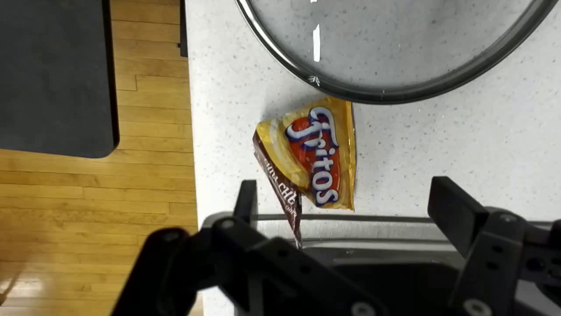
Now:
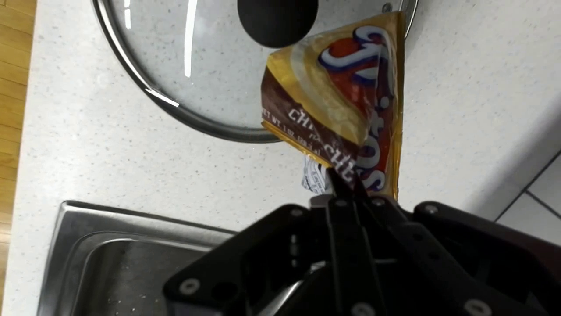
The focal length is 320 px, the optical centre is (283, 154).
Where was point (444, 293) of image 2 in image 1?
on the gripper
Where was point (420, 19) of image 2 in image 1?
out of view
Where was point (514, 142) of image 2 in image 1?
out of view
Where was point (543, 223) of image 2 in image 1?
out of view
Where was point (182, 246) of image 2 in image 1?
[360, 246]
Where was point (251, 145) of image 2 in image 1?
[415, 107]
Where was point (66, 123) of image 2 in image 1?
[229, 135]
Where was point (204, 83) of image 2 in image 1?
[352, 49]
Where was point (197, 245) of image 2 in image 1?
[376, 243]
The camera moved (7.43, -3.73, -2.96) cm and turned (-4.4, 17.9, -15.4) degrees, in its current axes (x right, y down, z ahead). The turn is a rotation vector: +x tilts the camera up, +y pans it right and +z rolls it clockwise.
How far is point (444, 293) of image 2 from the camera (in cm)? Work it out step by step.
Match in image 1: it moves with the camera, so can't triangulate
Depth by eye ≈ 7.4 cm
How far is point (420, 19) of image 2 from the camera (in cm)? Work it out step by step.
Match in image 1: out of view, so can't triangulate
Depth by eye ≈ 31.9 cm
